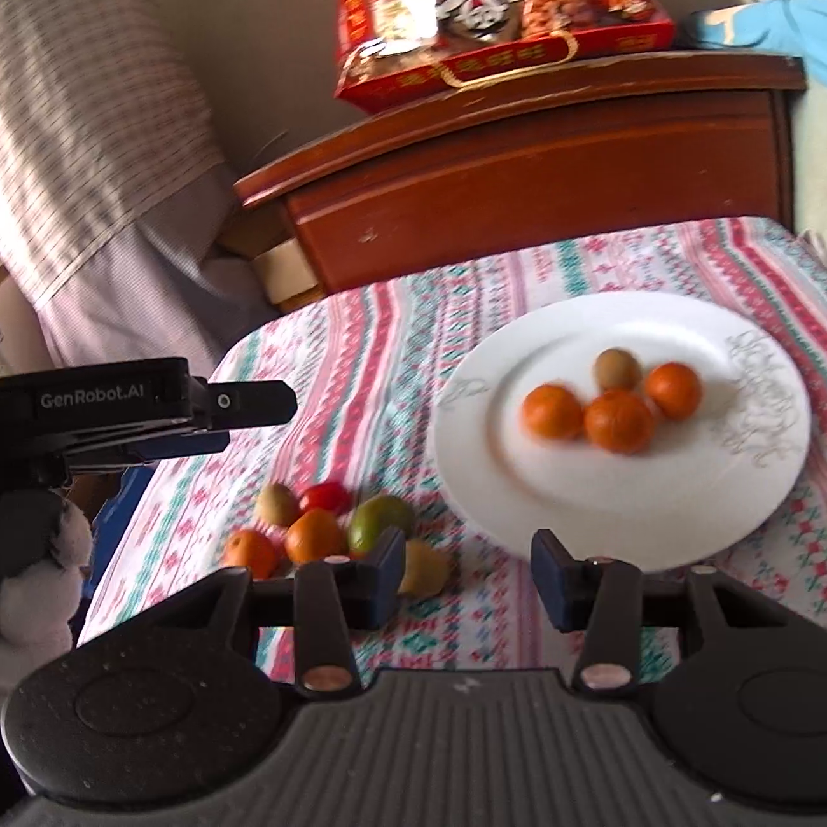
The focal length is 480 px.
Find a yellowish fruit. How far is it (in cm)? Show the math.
Position in the image: (424, 566)
Edge pixels: (423, 600), (432, 546)
Size in the image = sqrt((432 - 423)^2 + (600 - 546)^2) = 55 px
Actual size: about 2.4 cm
Distance from the camera = focal length * actual size / size in the image = 480 * 2.4 / 55 = 20.9 cm
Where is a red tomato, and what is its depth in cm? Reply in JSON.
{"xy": [326, 497], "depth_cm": 25.4}
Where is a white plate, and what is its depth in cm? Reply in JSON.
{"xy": [599, 502], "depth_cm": 21.0}
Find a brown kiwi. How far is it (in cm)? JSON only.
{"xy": [616, 369], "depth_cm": 23.8}
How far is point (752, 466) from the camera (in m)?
0.188
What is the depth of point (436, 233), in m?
0.383
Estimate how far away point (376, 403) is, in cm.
32.0
